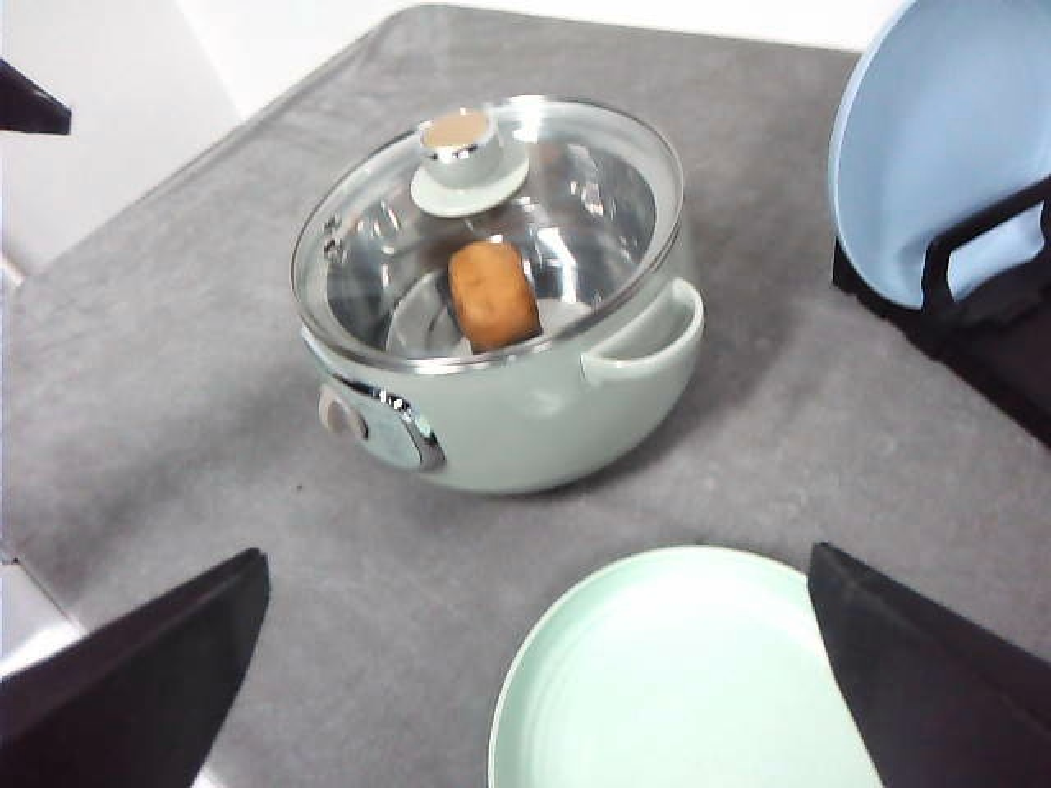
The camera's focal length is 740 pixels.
> Could you tell me whether the steamer would fit into a gap 50 cm wide? Reply YES or NO.
YES.
> From this vantage point, how far off is the potato?
46.0 cm from the camera.
